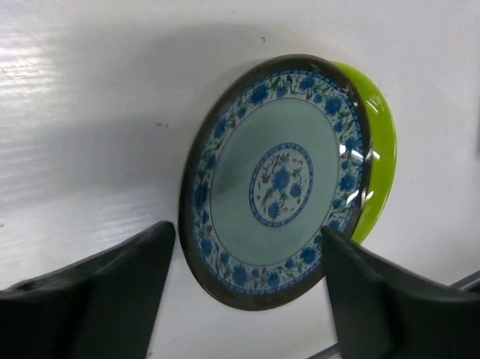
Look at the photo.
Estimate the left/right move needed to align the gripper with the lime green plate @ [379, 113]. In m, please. Right 0.088 m
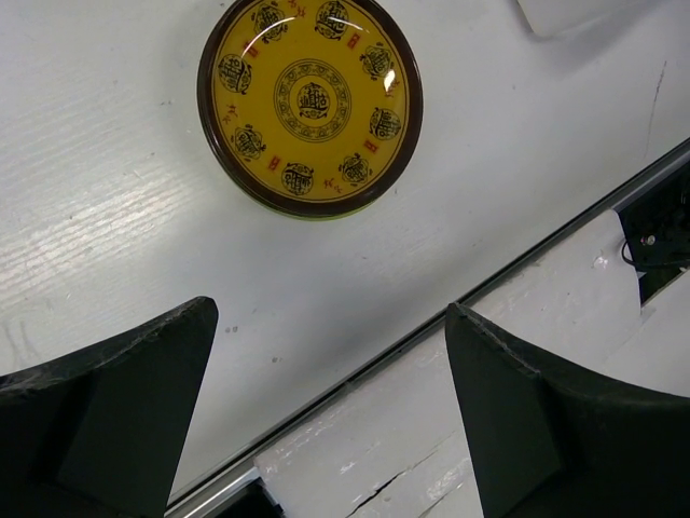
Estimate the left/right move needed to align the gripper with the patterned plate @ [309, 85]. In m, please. Left 0.019 m
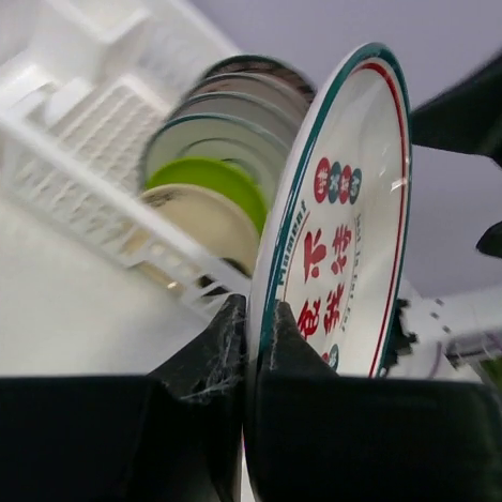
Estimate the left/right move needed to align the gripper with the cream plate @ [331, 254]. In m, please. Right 0.032 m
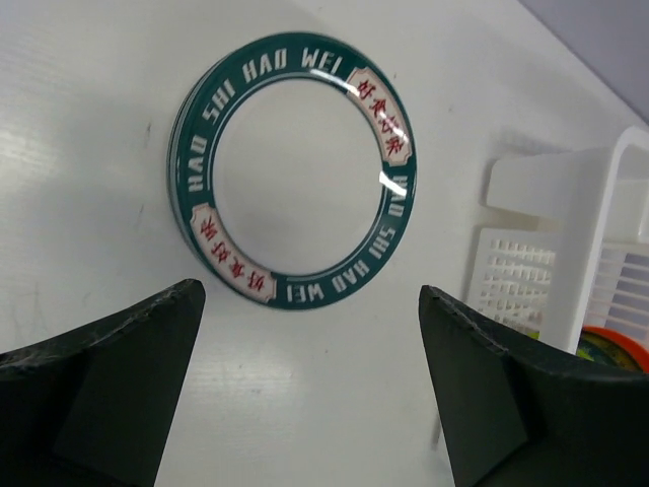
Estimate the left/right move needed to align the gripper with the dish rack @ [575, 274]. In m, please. Right 0.225 m
